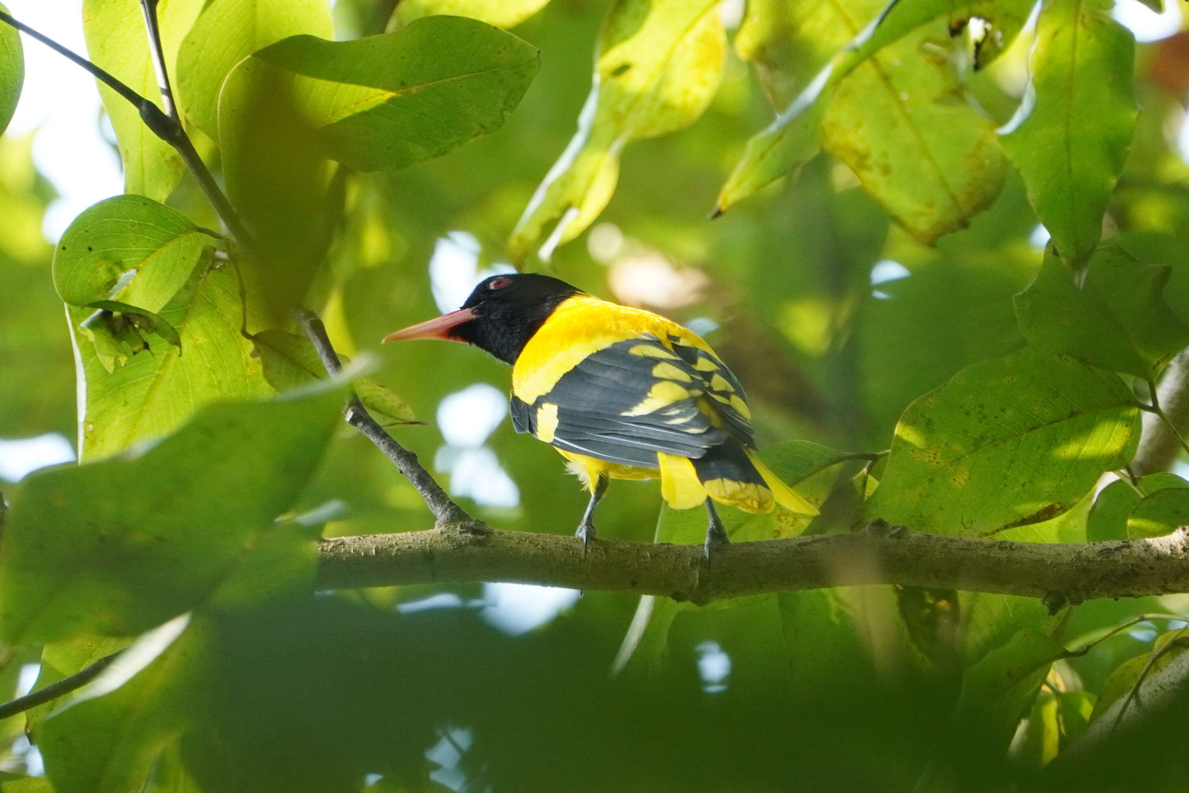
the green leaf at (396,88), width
4.4 cm.

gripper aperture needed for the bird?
10.8 cm.

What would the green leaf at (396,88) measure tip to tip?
10.4 cm.

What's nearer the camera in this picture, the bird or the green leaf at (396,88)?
The green leaf.

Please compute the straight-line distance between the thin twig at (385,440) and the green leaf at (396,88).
12.1 cm.

